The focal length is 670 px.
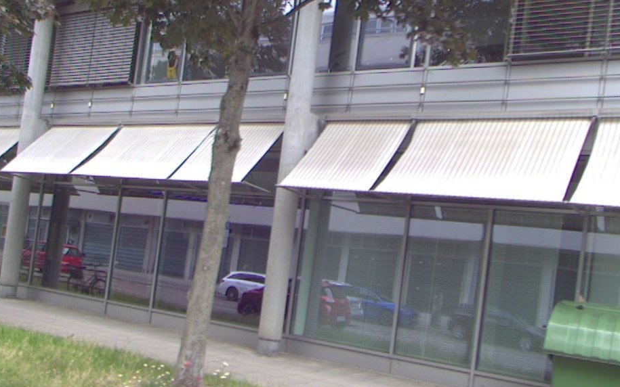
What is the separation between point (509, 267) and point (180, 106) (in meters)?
7.43

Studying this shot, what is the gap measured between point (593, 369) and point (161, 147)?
8.70 metres

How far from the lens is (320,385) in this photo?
891 cm

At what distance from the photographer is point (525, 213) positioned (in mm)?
10457

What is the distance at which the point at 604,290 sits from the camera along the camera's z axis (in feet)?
31.1

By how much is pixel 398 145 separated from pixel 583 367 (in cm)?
424

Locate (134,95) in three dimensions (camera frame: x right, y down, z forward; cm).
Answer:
(-381, -204, 1484)

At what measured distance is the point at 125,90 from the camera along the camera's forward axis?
14950 mm

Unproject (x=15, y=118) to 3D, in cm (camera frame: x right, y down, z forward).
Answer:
(-738, -180, 1704)

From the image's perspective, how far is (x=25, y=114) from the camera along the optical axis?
51.2ft

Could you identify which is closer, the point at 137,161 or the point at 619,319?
the point at 619,319

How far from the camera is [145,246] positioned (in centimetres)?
2121

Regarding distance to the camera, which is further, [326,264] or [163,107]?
[163,107]

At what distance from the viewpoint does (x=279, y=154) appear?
12966 millimetres

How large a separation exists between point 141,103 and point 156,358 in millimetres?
7267

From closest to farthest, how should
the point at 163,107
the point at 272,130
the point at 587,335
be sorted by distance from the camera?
the point at 587,335
the point at 272,130
the point at 163,107

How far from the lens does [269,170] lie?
44.2 feet

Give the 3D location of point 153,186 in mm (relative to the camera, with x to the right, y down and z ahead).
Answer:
(-3265, -123, 14055)

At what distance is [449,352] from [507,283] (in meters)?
1.41

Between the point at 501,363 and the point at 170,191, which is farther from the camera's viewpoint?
the point at 170,191

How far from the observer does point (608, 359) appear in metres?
7.86

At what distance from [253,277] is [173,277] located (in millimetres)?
3296

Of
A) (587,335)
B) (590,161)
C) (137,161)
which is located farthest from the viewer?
(137,161)
